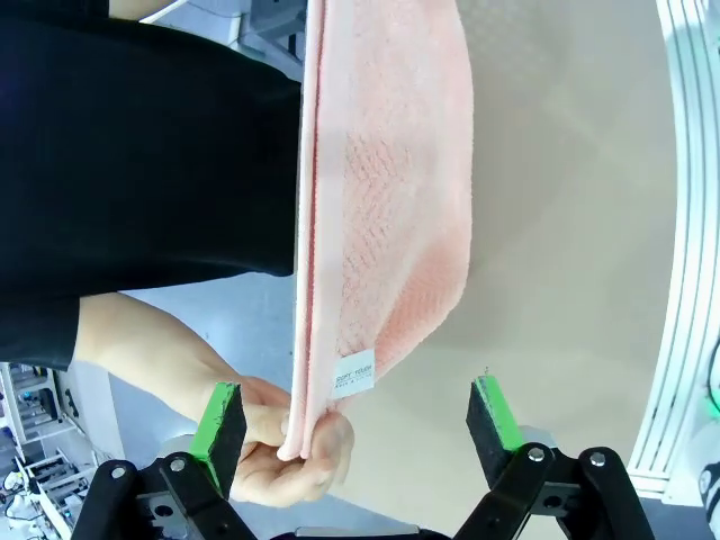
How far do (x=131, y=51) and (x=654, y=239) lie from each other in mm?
714

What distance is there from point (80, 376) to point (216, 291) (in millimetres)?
2364

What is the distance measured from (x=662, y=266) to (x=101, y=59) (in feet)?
2.47

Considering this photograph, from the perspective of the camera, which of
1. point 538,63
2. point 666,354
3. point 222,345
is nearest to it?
point 538,63

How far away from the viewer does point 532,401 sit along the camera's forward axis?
53.4 cm

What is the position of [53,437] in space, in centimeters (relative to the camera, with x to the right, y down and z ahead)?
(-352.1, 184.8, 350.5)

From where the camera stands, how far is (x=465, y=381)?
0.58m

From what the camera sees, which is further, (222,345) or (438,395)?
(222,345)

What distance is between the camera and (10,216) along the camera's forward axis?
33.2 cm

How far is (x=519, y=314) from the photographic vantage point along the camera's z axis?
53.4 centimetres

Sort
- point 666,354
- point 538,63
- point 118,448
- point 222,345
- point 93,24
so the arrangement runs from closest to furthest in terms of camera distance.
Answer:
1. point 93,24
2. point 538,63
3. point 666,354
4. point 222,345
5. point 118,448

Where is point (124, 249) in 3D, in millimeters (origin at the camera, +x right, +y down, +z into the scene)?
(-298, -35, 460)

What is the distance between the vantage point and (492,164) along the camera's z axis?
531mm

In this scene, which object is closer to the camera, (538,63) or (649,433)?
(538,63)

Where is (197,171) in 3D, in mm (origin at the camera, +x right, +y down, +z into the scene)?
(-221, -144, 518)

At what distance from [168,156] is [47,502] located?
3872 millimetres

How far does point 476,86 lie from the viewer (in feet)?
1.73

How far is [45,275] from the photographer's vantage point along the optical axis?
387mm

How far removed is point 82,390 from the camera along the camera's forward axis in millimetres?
3236

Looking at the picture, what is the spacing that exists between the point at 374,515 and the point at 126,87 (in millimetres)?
1989

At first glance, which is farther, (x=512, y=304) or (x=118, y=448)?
(x=118, y=448)

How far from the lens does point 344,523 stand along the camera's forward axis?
1861 millimetres

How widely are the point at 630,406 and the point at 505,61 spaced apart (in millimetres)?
518
